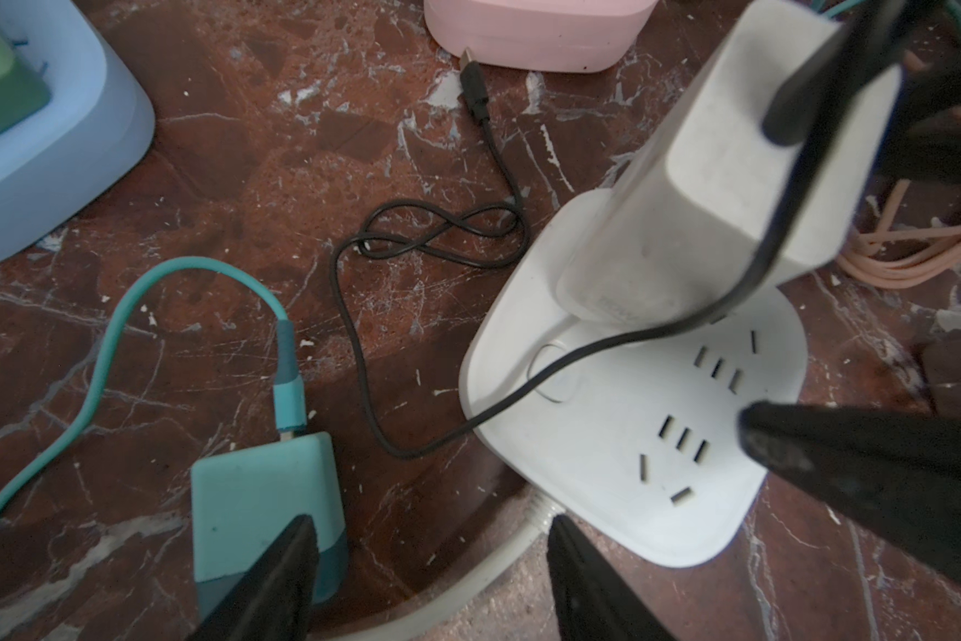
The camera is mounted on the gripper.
1. When painting this scene from back to front, would the white plug at (707,188) be painted before the teal plug at (261,500)?
no
2. If x runs from the photo's left edge rightward, is the teal plug at (261,500)'s x minus the white socket at (620,444)'s x negative?
yes
3. Does moving the teal plug at (261,500) rightward, as the camera sees it, eat into the gap between it and the white plug at (707,188)?
yes
4. A gripper starting at the camera moves straight at a fixed speed. Which of the teal plug at (261,500) or the white plug at (707,188) takes more time to reach?
the teal plug
